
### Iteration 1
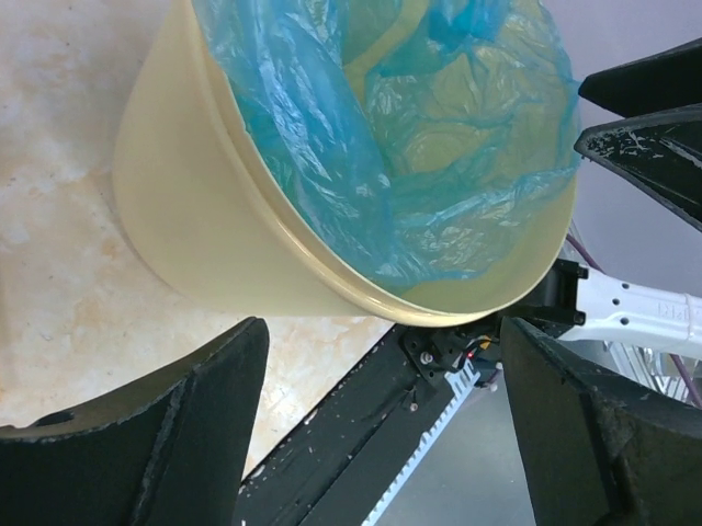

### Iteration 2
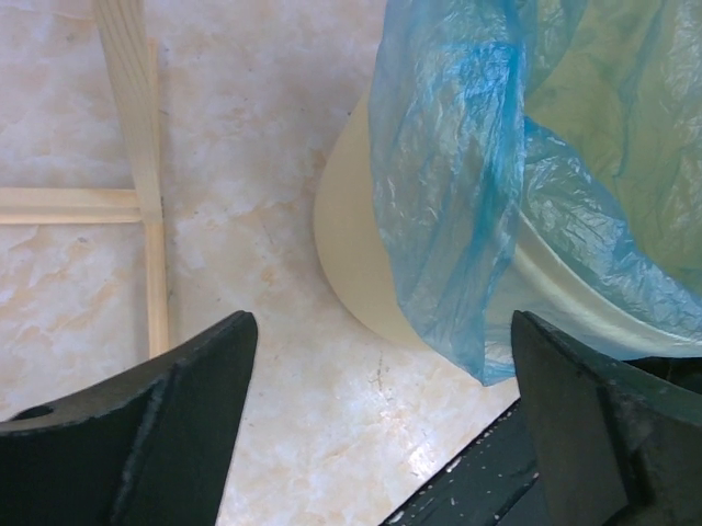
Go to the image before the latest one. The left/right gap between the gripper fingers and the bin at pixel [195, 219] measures 9 cm to the left.
